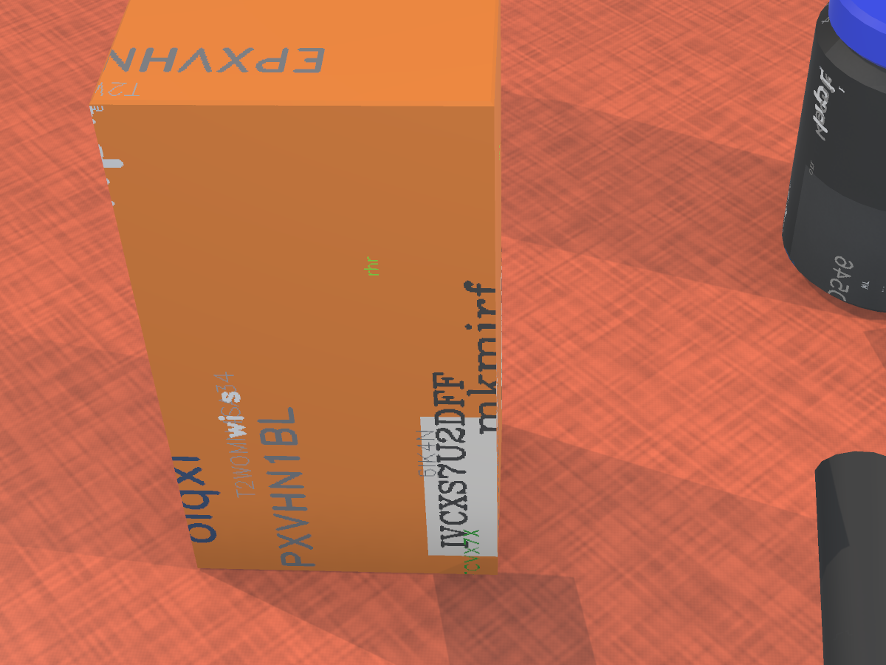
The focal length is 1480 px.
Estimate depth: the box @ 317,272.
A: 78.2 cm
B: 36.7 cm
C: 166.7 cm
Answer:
B
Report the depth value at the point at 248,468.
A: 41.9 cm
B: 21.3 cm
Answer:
A
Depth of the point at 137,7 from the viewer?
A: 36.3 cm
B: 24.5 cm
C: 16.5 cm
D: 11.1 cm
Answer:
A
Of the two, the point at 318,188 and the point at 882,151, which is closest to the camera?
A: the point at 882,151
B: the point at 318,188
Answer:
B
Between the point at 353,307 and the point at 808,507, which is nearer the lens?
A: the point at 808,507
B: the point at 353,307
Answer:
B
